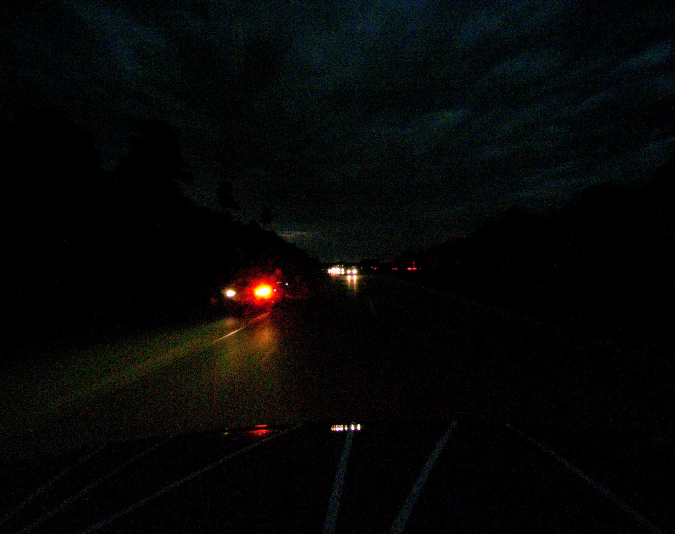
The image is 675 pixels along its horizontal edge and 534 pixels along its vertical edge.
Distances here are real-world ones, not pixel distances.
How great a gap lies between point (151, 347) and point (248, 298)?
501cm

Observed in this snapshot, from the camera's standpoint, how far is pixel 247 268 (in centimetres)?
6255

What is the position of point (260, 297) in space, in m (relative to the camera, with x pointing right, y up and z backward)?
(-2.96, -1.20, -12.07)

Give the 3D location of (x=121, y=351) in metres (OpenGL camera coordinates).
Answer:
(-4.73, -1.85, -6.90)

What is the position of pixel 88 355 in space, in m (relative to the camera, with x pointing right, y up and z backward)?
(-5.26, -1.87, -6.68)

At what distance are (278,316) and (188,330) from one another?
9.74 ft

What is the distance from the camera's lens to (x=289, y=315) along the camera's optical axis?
1121cm

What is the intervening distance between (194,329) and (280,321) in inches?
99.2

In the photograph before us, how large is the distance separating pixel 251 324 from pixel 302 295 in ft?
30.4

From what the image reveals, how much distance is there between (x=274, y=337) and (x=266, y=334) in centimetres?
50

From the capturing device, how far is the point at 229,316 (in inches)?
449

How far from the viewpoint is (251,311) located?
12.5 metres

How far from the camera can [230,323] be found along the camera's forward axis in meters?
9.91

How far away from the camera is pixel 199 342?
7389mm

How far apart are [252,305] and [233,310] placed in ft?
3.91

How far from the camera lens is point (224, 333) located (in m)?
8.29

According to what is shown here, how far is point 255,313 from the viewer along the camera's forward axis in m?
12.0

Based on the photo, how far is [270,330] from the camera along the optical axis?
8.48 m
